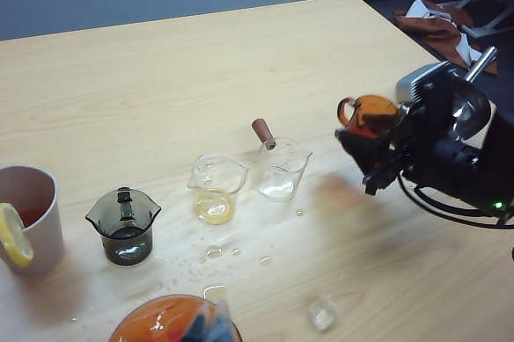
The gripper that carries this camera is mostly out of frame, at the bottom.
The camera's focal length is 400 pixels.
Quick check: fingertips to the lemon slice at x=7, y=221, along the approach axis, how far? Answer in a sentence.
Along the gripper's pointing direction, the lemon slice at x=7, y=221 lies ahead of the fingertips by 7.1in.
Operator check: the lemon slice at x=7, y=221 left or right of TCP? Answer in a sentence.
Relative to the end effector, the lemon slice at x=7, y=221 falls on the left.
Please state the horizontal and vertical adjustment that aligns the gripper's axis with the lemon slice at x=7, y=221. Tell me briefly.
The gripper should go 6.8in left and 3.9in down.
